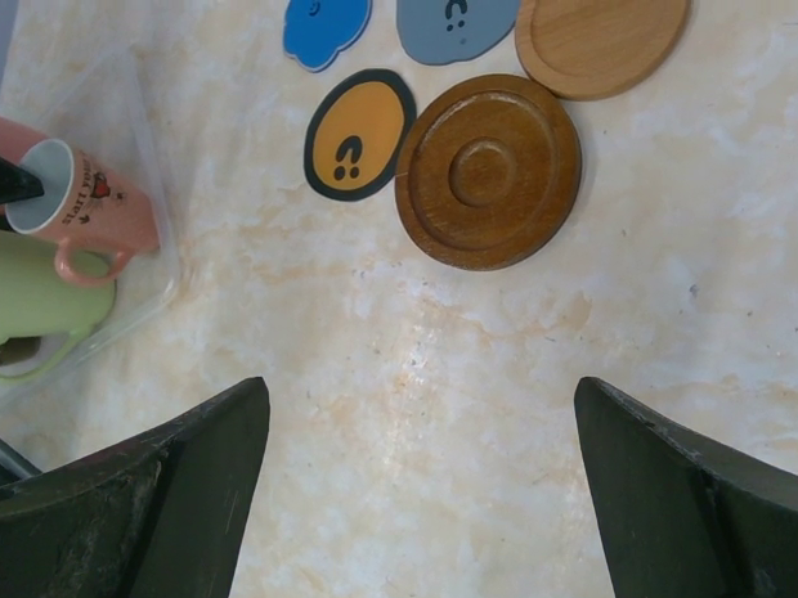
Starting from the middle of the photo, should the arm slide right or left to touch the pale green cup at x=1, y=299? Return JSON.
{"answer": "left"}
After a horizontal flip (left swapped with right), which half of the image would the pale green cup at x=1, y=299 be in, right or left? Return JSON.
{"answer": "right"}
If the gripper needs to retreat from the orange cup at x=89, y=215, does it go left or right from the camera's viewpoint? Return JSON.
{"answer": "right"}
